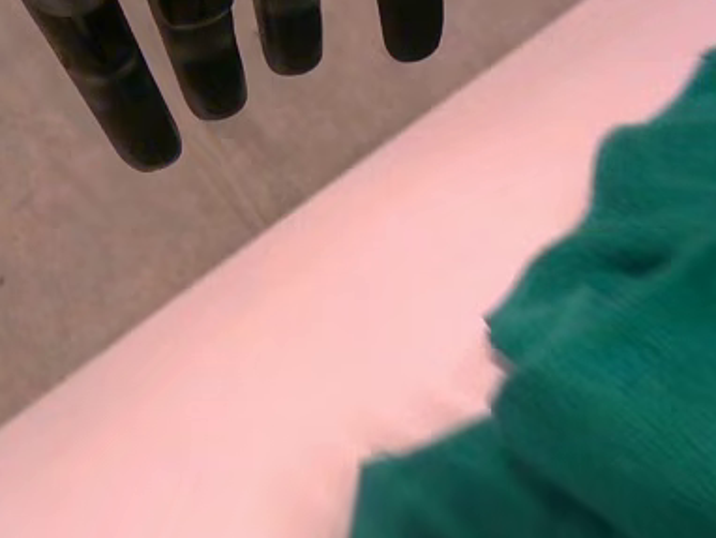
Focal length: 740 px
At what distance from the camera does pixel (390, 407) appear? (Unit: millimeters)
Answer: Maybe 410 millimetres.
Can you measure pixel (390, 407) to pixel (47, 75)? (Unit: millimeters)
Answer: Best guess: 429 millimetres.
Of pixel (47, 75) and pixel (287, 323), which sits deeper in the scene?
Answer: Pixel (47, 75).
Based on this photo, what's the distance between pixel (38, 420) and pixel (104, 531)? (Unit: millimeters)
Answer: About 227 millimetres apart.
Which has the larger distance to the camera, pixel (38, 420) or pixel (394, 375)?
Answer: Pixel (38, 420) is farther.
